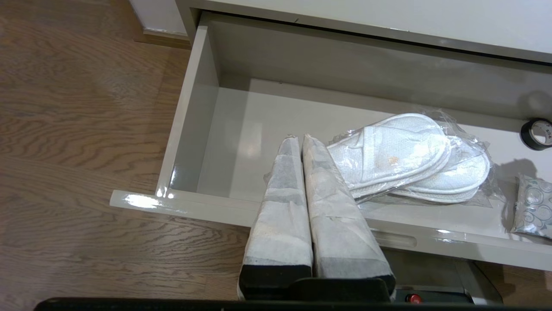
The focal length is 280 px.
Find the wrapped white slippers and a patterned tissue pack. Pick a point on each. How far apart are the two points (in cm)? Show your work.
Wrapped white slippers: pixel (401, 156), depth ≈ 48.0 cm
Patterned tissue pack: pixel (534, 207), depth ≈ 50.6 cm
Offset across the image ≈ 27.3 cm
Depth offset = 50.6 - 48.0 = 2.6 cm
Distance = sqrt(offset across the image^2 + depth offset^2) = sqrt(27.3^2 + 2.6^2) = 27.4 cm
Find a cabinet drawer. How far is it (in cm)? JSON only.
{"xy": [189, 130], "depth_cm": 44.0}
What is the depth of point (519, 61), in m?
0.419
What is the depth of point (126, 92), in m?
1.031
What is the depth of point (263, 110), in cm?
58.4
